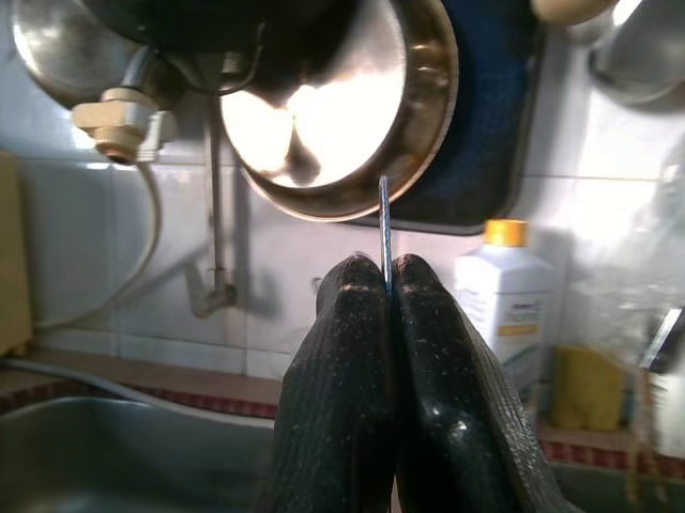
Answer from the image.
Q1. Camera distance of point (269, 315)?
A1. Its depth is about 554mm.

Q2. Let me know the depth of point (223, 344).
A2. 571mm.

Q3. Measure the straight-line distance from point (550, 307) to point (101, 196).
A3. That's roughly 581mm.

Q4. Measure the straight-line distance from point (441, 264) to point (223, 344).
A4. I get 302mm.

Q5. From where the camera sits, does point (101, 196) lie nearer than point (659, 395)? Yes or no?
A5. no

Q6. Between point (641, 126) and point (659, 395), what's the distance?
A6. That's roughly 276mm.

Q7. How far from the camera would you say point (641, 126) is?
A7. Around 448mm.

